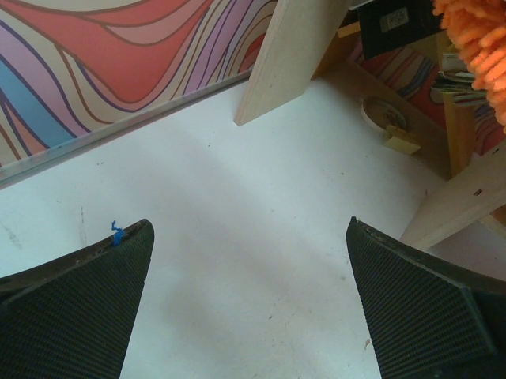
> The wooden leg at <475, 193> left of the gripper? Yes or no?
no
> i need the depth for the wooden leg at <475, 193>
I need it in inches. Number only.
11.1
